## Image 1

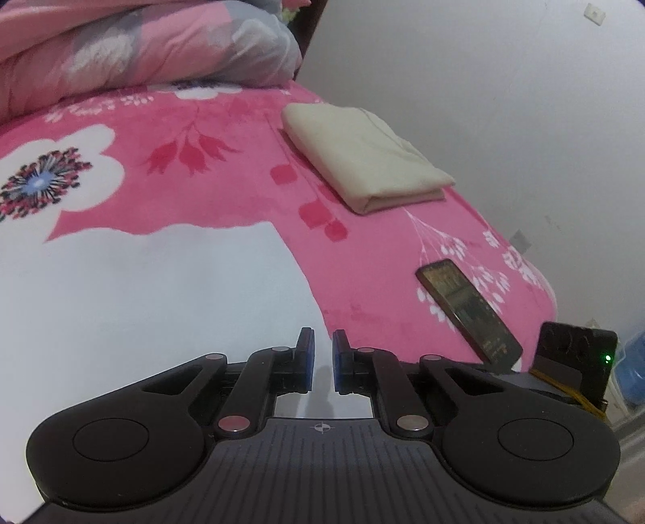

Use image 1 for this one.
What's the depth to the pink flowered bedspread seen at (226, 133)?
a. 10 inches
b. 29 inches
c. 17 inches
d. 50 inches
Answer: c
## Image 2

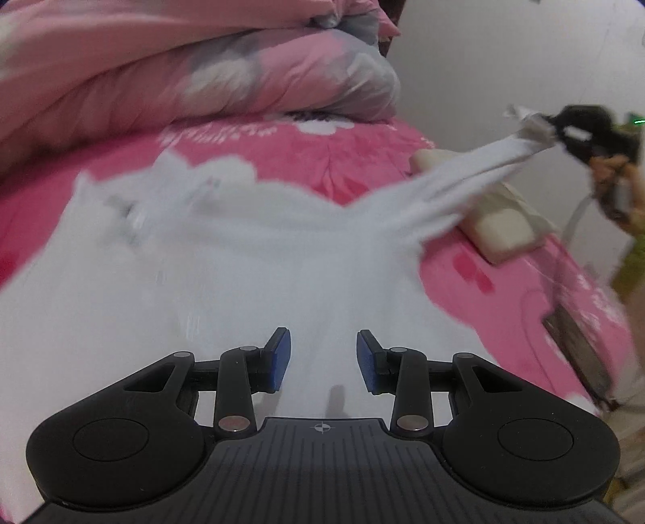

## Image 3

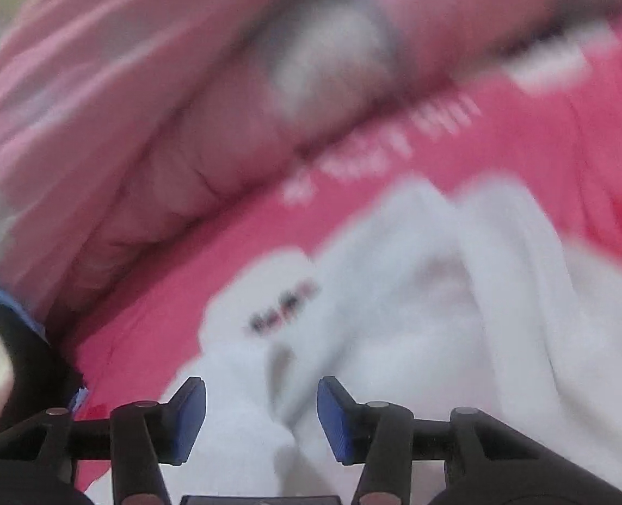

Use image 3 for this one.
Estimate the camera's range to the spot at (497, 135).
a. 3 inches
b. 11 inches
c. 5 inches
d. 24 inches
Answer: b
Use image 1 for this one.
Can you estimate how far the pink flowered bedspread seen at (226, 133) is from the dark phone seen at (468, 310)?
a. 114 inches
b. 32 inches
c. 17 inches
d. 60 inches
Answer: c
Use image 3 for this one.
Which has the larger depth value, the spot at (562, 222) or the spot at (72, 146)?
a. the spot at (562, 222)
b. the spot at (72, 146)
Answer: b
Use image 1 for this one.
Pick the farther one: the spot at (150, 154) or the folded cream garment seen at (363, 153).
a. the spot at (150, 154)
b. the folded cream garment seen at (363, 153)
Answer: b
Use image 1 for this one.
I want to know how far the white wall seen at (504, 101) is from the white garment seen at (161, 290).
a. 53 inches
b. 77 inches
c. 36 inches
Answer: a
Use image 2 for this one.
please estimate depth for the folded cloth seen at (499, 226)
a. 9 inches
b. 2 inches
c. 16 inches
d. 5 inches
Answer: c
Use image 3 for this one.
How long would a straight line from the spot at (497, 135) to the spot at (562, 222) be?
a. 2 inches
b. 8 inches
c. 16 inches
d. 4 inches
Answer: d
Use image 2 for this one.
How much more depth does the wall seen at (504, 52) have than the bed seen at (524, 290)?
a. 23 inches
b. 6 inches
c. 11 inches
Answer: a
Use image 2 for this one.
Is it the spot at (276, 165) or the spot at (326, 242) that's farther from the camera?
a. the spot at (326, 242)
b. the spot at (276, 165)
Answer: b
